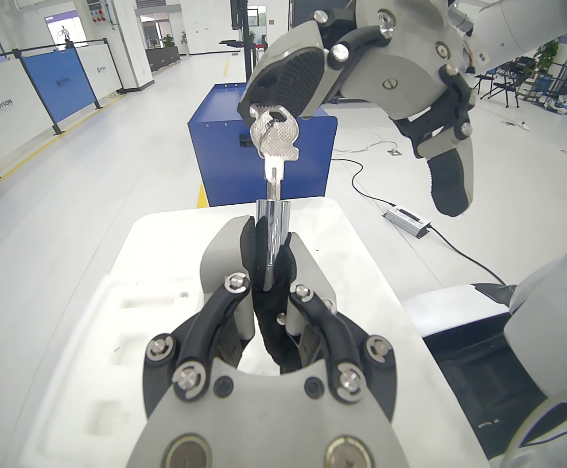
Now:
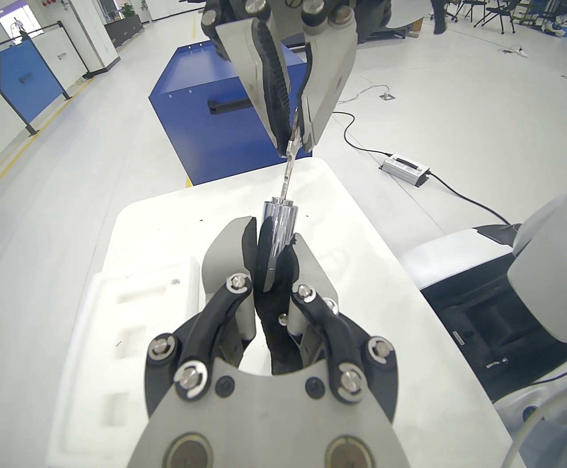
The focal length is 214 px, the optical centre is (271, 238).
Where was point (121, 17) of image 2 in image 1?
[161, 45]
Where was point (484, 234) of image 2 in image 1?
[481, 291]
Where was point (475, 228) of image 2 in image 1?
[473, 285]
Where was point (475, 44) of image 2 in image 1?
[481, 114]
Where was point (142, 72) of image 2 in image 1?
[173, 97]
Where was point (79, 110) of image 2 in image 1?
[107, 120]
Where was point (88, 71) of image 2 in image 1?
[123, 87]
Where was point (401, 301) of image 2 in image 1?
[402, 345]
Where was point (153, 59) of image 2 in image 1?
[185, 88]
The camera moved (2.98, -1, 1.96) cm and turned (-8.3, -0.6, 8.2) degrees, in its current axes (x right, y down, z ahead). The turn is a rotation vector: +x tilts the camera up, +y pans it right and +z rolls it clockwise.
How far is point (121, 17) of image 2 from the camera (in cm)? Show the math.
Match in image 1: (161, 45)
Lens distortion: too large to triangulate
Depth by eye ≈ 476.2 cm
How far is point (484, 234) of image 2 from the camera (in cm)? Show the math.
Match in image 1: (481, 291)
Lens distortion: too large to triangulate
Depth by eye ≈ 68.0 cm
